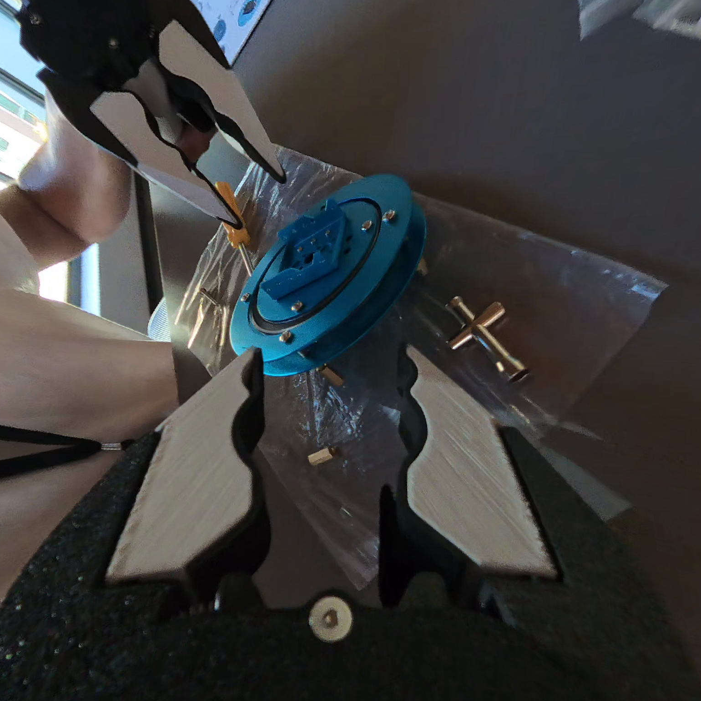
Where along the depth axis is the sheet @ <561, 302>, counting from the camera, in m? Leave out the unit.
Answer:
0.149
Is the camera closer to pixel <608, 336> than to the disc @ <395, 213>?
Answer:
yes
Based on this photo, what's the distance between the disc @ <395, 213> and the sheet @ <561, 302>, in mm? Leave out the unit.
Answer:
77
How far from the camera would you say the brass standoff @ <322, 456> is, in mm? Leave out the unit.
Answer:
191
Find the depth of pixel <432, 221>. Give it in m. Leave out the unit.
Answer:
0.197
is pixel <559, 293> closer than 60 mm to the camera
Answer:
no
